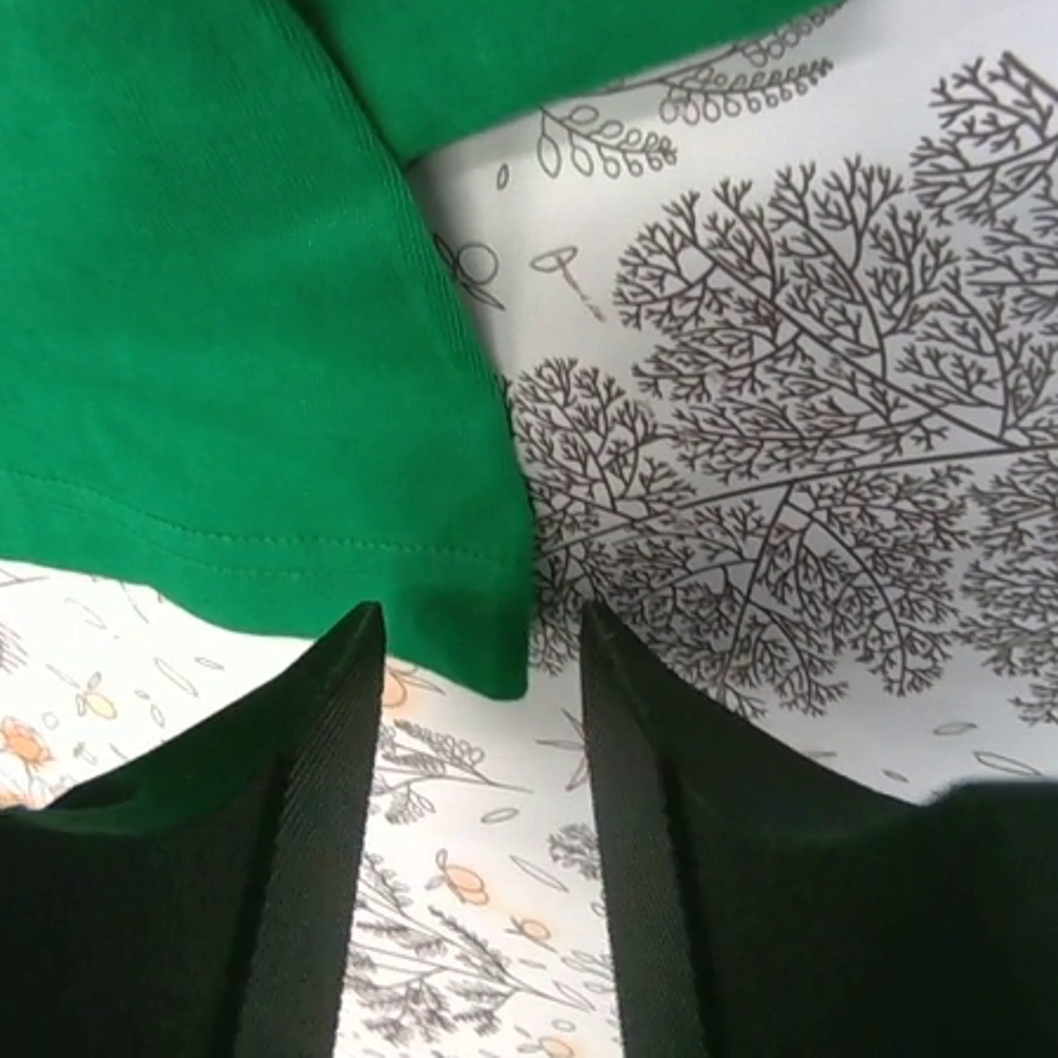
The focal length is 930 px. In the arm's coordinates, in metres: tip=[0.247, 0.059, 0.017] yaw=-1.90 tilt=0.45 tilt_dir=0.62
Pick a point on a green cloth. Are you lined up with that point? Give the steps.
Green cloth: at (97, 302)
Spot straight below the gripper: (486, 610)
Gap right in the image ≈ -0.060 m
Gap up in the image ≈ 0.047 m
Image right, in the arm's axes = (cos(yaw), sin(yaw)) = (cos(-1.90), sin(-1.90)) = (-0.323, -0.946)
Image up, in the arm's axes = (-sin(yaw), cos(yaw)) = (0.946, -0.323)
Move = gap right × image right + gap up × image up = -0.060 × (-0.323, -0.946) + 0.047 × (0.946, -0.323) = (0.064, 0.042) m
Goal = tip + move = (0.247, 0.059) + (0.064, 0.042) = (0.311, 0.101) m
Distance to move = √(0.064² + 0.042²) = 0.077 m
Lined up (within 0.02 m)? 0.077 ≥ 0.02, so no
